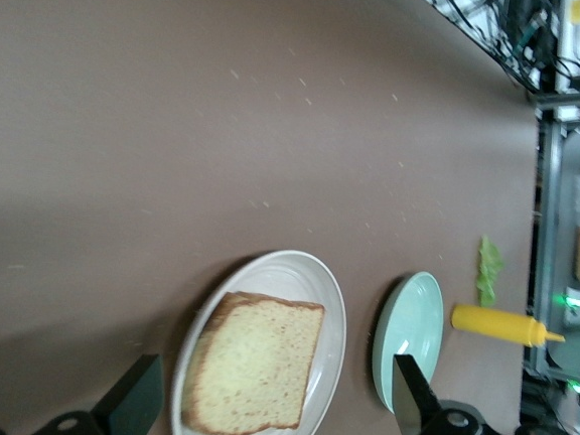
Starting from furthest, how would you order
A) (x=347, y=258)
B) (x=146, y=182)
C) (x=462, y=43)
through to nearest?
(x=462, y=43) > (x=347, y=258) > (x=146, y=182)

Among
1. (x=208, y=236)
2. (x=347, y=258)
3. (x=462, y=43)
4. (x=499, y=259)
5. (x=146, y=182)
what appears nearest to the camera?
(x=146, y=182)

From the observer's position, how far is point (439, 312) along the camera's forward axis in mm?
626

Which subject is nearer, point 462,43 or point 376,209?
point 376,209

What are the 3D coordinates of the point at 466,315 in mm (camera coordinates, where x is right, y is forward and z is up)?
(339, 735, -188)

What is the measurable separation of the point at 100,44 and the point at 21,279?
0.144 meters

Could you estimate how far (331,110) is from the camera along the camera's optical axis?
41.3 cm

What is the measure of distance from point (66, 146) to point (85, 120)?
0.064 ft

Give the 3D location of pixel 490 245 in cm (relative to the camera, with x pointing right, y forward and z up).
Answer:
(48.2, 91.7, -6.6)

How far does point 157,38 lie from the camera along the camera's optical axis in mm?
266

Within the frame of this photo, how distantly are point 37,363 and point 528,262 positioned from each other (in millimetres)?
1459

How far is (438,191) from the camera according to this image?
0.646m

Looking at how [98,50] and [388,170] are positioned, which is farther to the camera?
[388,170]

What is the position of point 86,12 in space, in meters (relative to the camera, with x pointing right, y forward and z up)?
(-0.120, 0.232, 0.121)

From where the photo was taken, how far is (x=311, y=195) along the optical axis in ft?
1.309

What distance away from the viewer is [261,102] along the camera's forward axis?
0.340 meters

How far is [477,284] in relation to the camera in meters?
0.862

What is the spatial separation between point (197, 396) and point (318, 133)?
0.263 metres

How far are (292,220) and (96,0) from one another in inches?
9.02

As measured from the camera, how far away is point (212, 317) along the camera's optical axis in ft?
0.957

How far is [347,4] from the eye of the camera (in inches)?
16.54

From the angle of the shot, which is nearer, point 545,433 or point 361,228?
point 545,433

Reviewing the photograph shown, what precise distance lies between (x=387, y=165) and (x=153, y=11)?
33.6cm
